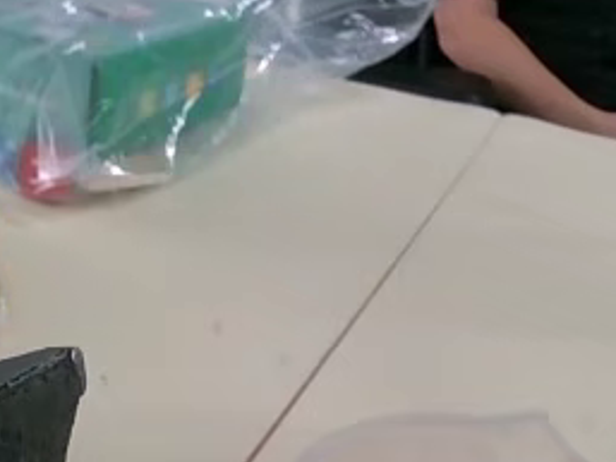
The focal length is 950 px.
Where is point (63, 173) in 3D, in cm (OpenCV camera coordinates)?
(-13.6, -3.1, 53.1)

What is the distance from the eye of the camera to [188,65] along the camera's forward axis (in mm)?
606

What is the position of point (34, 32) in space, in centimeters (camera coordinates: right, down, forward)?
(-15.5, -11.2, 54.7)

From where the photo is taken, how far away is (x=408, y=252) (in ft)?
1.747

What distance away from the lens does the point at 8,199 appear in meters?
0.550

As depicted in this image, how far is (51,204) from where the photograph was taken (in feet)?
1.807

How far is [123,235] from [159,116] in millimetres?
96

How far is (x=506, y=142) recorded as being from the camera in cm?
68.4

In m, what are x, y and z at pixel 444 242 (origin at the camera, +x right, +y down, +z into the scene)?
(0.079, 0.008, 0.544)

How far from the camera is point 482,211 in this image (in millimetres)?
584

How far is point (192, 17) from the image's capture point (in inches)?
24.07

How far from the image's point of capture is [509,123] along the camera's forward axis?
2.354ft

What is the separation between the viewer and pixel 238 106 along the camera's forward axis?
66.5cm

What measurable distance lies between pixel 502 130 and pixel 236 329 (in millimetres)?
328
